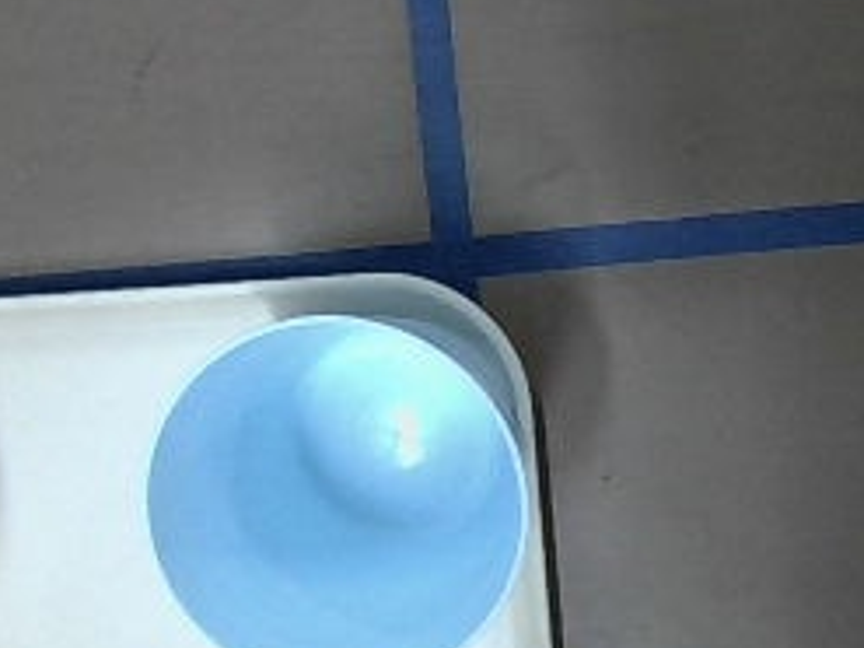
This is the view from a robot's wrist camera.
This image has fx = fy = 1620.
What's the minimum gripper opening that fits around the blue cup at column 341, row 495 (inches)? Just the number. 3.3
